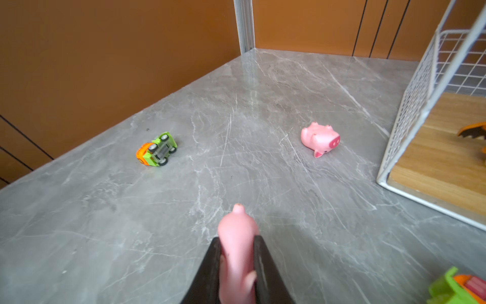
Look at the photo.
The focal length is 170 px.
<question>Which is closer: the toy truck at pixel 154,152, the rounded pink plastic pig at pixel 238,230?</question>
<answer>The rounded pink plastic pig.</answer>
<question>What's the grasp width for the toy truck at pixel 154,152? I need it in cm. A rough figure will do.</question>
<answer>4 cm.</answer>
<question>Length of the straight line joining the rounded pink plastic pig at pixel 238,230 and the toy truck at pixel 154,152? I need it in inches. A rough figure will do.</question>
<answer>7 in.</answer>
